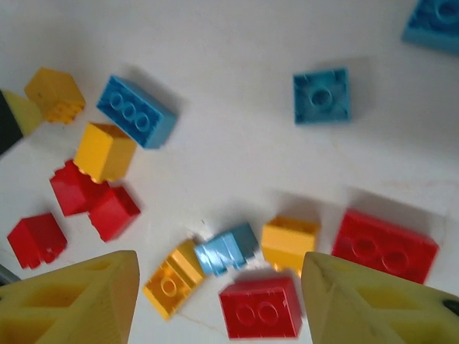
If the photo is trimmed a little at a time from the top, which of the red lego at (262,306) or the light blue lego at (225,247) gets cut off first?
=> the light blue lego
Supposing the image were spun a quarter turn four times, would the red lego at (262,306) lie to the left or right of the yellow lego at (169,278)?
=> right
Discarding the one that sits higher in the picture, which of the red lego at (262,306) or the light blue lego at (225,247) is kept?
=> the red lego
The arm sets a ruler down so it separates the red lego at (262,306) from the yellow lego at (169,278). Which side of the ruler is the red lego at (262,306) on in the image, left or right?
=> right
